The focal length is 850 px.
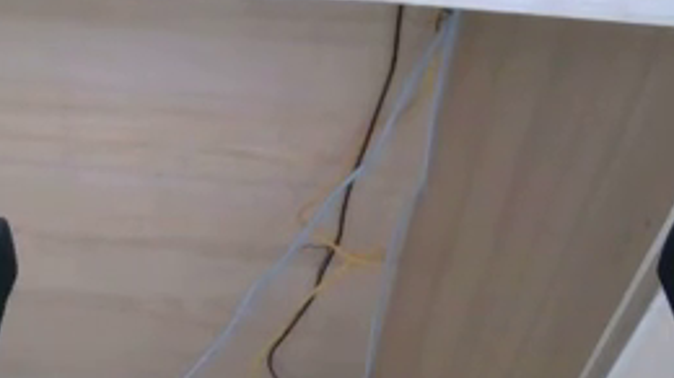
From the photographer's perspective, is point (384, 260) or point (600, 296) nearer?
point (600, 296)

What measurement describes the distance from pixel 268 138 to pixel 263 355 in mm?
377

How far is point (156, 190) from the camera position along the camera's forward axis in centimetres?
101.9

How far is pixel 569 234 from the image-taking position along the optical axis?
56.3cm

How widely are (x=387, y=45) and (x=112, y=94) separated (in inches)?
11.66

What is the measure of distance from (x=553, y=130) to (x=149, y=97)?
1.584ft

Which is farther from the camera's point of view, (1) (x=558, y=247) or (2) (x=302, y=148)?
(2) (x=302, y=148)

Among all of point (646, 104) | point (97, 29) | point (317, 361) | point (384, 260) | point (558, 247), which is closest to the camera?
point (646, 104)

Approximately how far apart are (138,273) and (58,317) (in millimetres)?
149

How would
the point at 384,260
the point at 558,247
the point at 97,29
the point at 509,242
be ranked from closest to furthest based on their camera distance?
the point at 558,247 → the point at 509,242 → the point at 97,29 → the point at 384,260

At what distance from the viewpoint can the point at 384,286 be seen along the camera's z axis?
1.113m

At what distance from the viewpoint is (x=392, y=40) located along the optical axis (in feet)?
2.957

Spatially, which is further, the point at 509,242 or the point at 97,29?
the point at 97,29

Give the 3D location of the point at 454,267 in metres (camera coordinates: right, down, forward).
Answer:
(0.109, 0.076, 0.821)

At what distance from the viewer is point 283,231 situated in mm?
1060

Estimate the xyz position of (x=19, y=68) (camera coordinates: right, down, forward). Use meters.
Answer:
(-0.335, -0.126, 0.912)

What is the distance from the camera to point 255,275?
1.111m

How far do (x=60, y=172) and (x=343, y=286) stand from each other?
0.377 meters

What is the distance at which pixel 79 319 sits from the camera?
115.8 centimetres

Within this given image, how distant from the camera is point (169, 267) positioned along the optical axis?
1.098 m

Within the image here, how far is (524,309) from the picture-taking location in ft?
2.067

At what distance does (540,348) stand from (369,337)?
60.8 cm

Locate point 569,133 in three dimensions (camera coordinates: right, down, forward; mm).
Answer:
(150, -35, 586)
